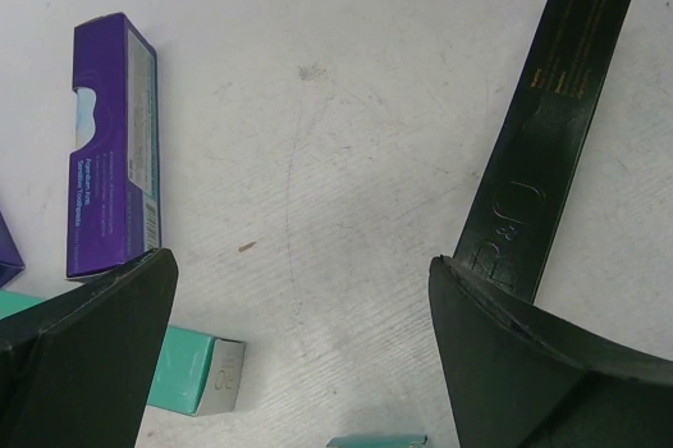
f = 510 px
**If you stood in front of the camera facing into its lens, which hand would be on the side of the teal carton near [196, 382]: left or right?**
right

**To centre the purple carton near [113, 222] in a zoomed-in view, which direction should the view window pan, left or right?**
left

